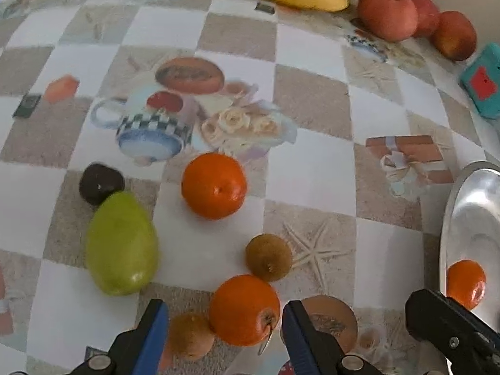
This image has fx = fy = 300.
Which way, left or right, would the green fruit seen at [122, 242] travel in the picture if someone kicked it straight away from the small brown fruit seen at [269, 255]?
left
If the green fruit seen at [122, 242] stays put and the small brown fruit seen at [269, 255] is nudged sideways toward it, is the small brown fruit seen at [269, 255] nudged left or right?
left
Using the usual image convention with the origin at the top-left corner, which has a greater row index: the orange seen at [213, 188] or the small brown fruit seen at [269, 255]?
the small brown fruit
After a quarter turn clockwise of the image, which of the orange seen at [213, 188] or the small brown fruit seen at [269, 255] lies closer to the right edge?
the orange
